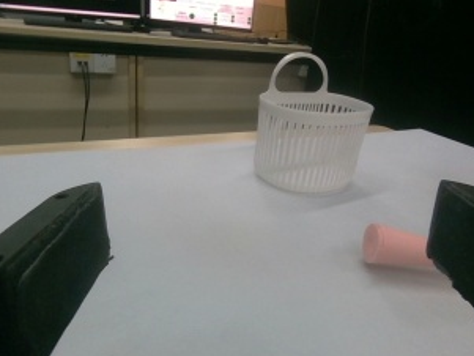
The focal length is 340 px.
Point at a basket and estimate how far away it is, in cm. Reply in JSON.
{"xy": [312, 122], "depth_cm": 33.7}
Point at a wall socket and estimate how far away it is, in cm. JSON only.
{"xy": [101, 62], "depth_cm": 134.0}
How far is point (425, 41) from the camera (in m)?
1.29
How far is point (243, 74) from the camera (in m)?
1.66
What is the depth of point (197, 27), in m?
1.80
